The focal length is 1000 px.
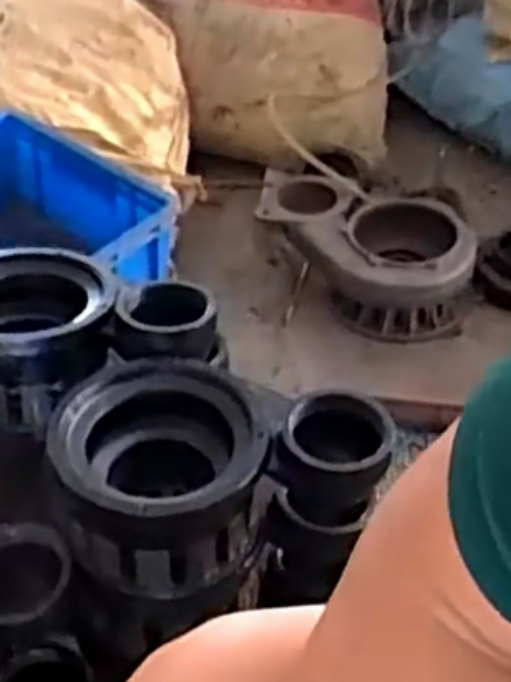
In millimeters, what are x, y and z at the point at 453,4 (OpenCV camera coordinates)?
(312, -529, 1543)

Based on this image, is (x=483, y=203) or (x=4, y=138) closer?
(x=4, y=138)

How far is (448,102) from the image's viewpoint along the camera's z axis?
151.7cm

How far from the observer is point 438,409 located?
3.469 ft

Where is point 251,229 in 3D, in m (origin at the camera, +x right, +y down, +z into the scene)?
(-0.006, -0.158, 1.410)

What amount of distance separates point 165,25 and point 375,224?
16.93 inches

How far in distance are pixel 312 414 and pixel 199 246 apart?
74.5 centimetres

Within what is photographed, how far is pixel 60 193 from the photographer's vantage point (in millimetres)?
1242

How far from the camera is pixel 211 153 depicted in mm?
1510

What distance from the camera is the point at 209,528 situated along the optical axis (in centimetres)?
64.1

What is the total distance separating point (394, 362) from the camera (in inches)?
48.57

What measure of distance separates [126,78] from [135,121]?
6.3 centimetres

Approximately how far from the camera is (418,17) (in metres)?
1.513

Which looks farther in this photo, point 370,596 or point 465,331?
point 465,331

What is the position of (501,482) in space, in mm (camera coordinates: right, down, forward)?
(79, 45, 320)

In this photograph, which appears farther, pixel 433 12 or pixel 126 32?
pixel 433 12

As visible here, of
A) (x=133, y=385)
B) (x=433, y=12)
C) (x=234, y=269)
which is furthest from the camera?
(x=433, y=12)

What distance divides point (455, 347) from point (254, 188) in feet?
1.414

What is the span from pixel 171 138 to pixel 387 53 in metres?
0.375

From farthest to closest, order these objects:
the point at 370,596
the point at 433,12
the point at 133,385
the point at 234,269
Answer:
1. the point at 433,12
2. the point at 234,269
3. the point at 133,385
4. the point at 370,596

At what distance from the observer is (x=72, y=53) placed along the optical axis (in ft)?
4.415

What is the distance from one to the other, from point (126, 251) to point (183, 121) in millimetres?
325

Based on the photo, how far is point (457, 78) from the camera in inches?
58.47
